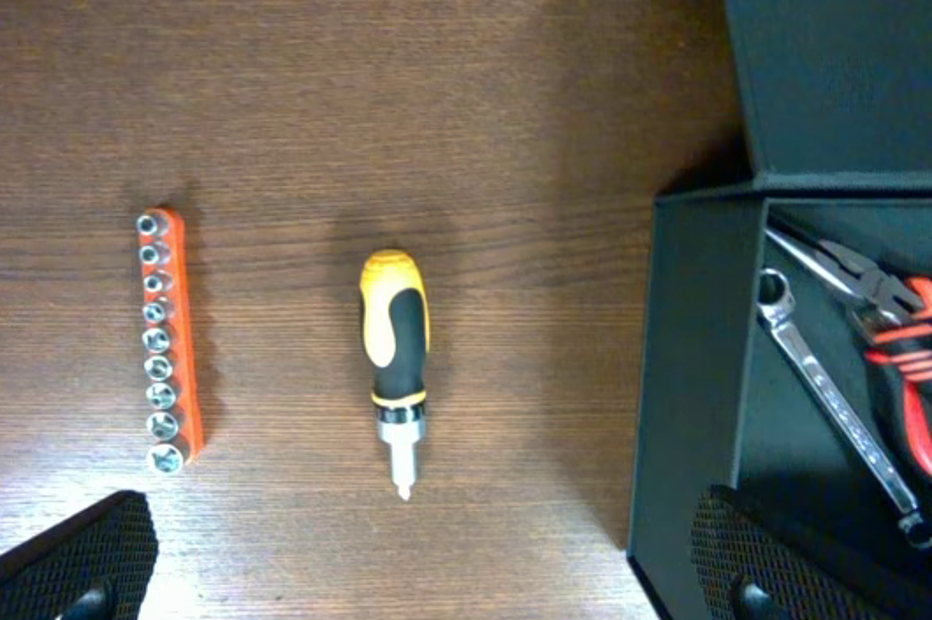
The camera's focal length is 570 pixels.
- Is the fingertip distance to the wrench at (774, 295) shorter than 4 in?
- No.
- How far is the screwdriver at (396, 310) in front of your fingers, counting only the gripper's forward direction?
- 14.5 cm.
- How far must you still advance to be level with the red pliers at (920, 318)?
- 14.9 cm.
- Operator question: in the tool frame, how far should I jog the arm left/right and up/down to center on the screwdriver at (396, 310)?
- 1.3 cm left, 3.0 cm down.
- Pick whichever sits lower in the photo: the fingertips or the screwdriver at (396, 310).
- The fingertips.
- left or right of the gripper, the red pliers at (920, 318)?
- Right.
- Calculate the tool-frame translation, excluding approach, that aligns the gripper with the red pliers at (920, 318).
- 21.4 cm right, 3.6 cm down.
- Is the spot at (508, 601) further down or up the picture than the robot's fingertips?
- Down.
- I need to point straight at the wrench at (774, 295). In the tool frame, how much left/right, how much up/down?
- 15.6 cm right, 3.1 cm down.
